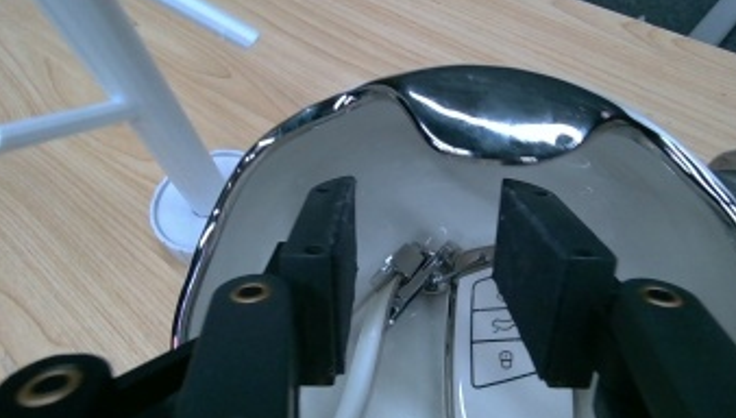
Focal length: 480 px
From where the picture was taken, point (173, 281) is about 22.1 cm away.
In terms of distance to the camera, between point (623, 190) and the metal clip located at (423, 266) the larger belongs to the metal clip located at (423, 266).
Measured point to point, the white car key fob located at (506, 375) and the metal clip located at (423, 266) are 4.5 cm apart.
